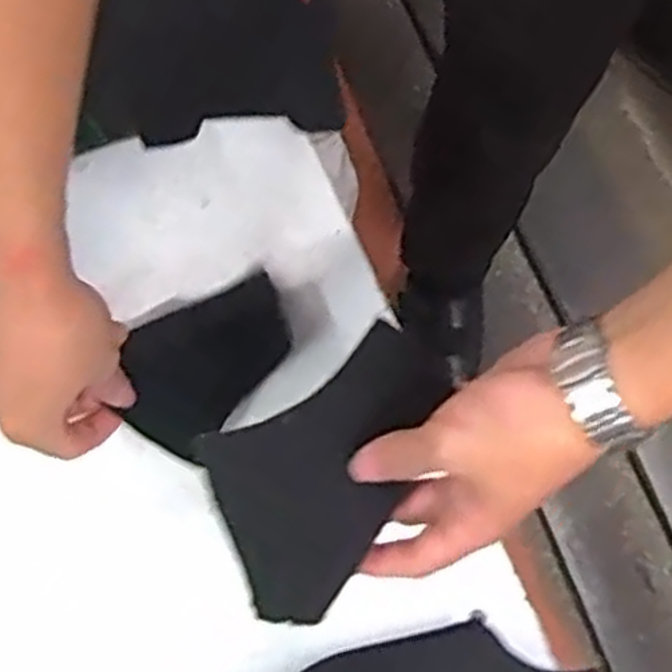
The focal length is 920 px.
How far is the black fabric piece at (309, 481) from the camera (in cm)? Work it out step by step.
Opposite edges: (230, 534), (450, 388)
Actual span ≈ 13.4 cm
Span in the image = sqrt((450 - 230)^2 + (534 - 388)^2) = 264 px
Depth = focal length * actual span / span in the image = 920 * 13.4 / 264 = 46.7 cm
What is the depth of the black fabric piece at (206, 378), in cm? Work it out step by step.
Opposite edges: (267, 275), (135, 429)
Actual span ≈ 12.6 cm
Span in the image = sqrt((267 - 135)^2 + (429 - 275)^2) = 203 px
Depth = focal length * actual span / span in the image = 920 * 12.6 / 203 = 57.1 cm
